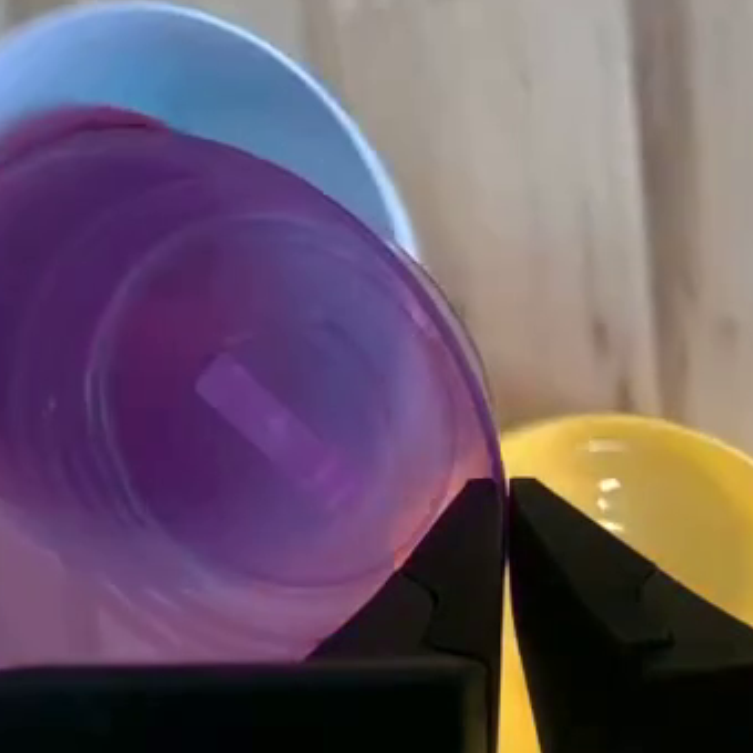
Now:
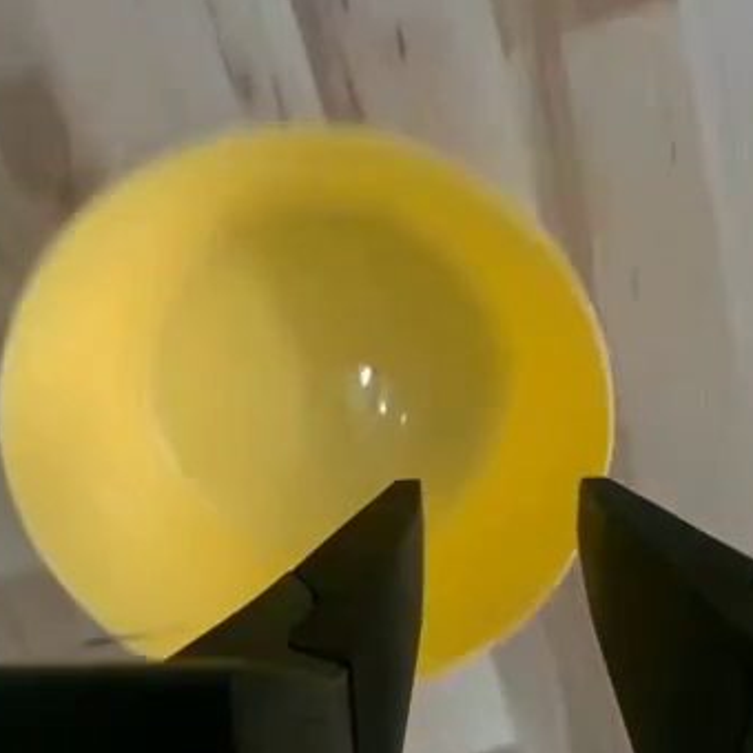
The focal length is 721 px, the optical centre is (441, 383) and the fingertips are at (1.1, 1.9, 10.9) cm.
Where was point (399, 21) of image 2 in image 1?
[731, 312]
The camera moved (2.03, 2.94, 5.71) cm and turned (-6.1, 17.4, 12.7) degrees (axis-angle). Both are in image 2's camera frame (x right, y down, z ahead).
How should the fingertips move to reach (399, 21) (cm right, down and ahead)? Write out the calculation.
Match in image 1: (731, 312)
Lens distortion: small
Without the rotation = (731, 312) rotated by (6.1, -17.4, -12.7) degrees = (473, 205)
Parallax in y = 205 − 21 = 184 px
Pixels from centre = 205 − 383 = -178 px
Depth = (focal length × move down − pixels from centre × move ahead) ÷ parallax = (721 × 2.94 − (-178) × 5.71) ÷ 184 = (2119.74 − (-1016.38)) ÷ 184 = 3136.12 ÷ 184 = 17.0 cm
Right of the camera = (x − centre x) × depth ÷ focal length = (399 − 441) × 17.0 ÷ 721 = -1.0 cm
Down from the camera = (y − centre y) × depth ÷ focal length = (21 − 383) × 17.0 ÷ 721 = -8.5 cm
Offset = (right, down, depth) − fingertips = (-1.0, -8.5, 17.0) − (1.1, 1.9, 10.9) = (-2.1, -10.4, 6.1) cm
Between the fingers? no
